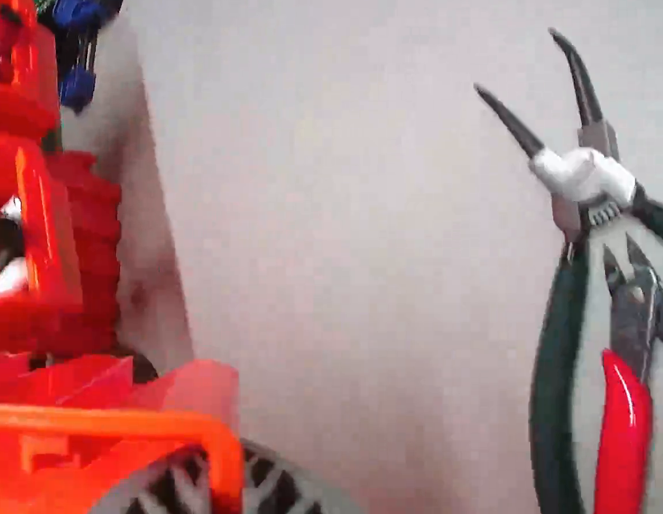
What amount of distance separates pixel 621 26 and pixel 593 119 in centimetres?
3.5

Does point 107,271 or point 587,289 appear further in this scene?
point 107,271

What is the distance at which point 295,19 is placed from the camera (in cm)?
32.1

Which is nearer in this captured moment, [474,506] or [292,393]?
[474,506]

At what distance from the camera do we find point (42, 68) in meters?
0.336

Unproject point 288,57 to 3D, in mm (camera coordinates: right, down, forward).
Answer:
(-22, -113, 321)

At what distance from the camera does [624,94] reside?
0.649 feet

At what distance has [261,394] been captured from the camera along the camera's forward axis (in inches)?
11.36

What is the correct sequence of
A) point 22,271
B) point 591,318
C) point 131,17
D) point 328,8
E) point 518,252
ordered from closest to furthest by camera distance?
point 591,318
point 518,252
point 22,271
point 328,8
point 131,17

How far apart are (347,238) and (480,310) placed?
0.075 m

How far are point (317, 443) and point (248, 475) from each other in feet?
0.522

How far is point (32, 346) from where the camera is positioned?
31.0cm

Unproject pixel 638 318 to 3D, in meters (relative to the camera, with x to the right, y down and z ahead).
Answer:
(0.094, 0.018, 0.175)

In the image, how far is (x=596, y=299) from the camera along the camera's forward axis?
0.193 meters

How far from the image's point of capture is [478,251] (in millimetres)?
224

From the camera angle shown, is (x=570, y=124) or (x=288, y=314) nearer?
(x=570, y=124)

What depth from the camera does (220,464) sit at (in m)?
0.103

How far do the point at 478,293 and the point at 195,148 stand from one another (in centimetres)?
22.6

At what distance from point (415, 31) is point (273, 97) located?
93 millimetres

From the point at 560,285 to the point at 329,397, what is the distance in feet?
0.372

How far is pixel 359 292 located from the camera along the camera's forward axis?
0.849ft

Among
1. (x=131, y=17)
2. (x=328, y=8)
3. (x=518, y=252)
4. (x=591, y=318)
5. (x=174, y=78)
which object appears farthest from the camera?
(x=131, y=17)

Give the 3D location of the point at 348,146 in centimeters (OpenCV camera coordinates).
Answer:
(1.0, -5.3, 27.8)
